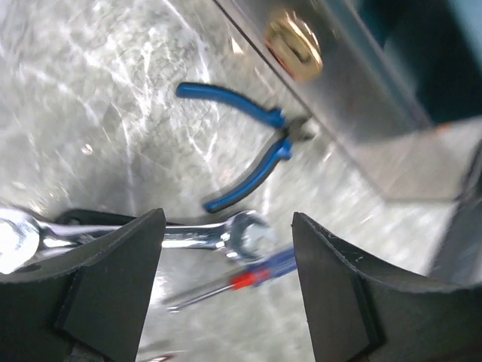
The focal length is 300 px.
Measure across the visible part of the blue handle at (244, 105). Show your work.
Physical size ≈ 11.0 cm
Opposite edges: (179, 85), (285, 119)
Apparent size = √((285 - 179)² + (119 - 85)²) = 111 px
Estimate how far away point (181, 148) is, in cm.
26.6
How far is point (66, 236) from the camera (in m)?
0.21
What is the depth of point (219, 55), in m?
0.29
